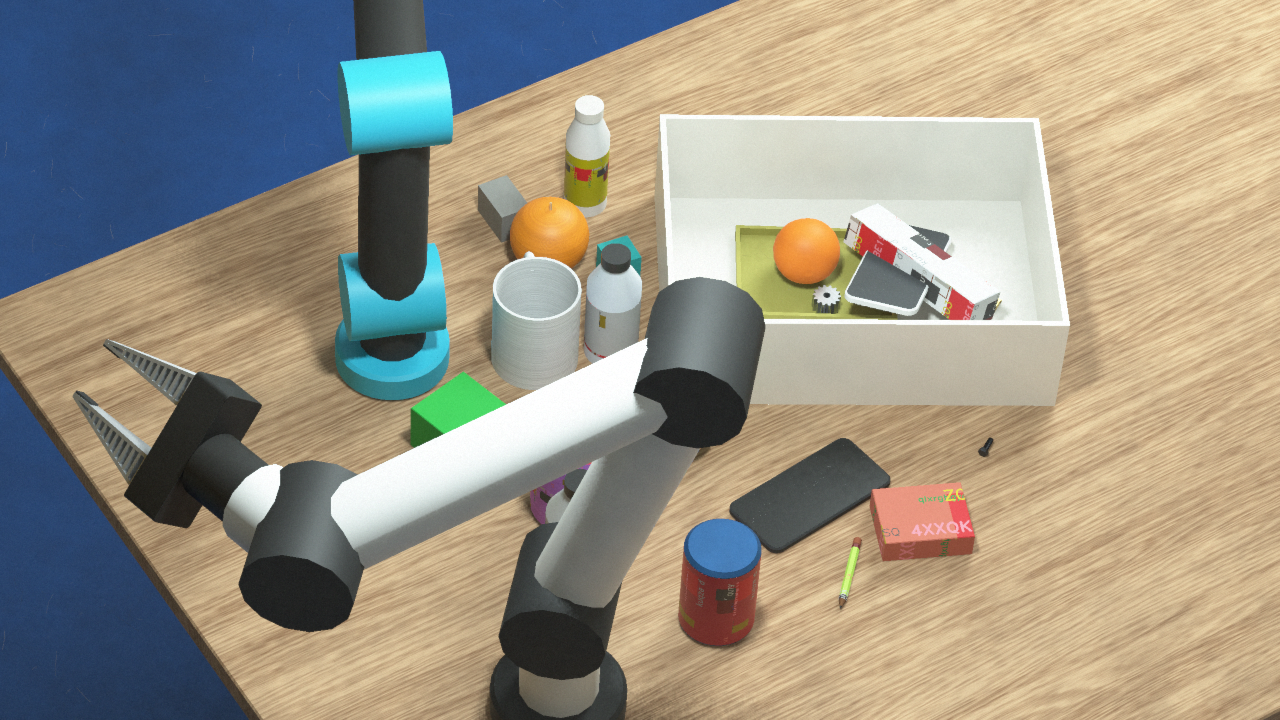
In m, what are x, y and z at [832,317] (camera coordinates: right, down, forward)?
(0.200, -0.044, 3.924)

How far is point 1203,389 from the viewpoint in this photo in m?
3.899

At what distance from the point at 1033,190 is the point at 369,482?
3.511 feet

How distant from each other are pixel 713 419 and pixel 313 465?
341 mm

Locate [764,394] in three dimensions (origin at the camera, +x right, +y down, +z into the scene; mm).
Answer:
(127, 35, 3847)

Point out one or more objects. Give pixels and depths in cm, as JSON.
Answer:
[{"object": "phone", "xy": [809, 495], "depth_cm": 376.6}, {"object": "gear", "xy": [826, 300], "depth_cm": 392.8}]

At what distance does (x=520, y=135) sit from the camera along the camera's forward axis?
13.484 ft

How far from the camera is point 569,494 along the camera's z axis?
357.2cm

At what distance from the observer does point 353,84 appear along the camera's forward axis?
353.3 centimetres

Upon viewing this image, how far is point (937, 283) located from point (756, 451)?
0.889 ft

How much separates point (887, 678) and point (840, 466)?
0.865ft

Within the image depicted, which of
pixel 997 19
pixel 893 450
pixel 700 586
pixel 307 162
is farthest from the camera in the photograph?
pixel 307 162

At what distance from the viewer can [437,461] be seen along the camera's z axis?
10.392 feet

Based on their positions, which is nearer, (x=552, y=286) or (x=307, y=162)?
(x=552, y=286)

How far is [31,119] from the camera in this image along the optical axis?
507.0 centimetres

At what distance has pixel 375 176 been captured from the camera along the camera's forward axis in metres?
3.618

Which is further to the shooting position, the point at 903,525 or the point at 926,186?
the point at 926,186

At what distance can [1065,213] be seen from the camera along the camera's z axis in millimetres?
4065
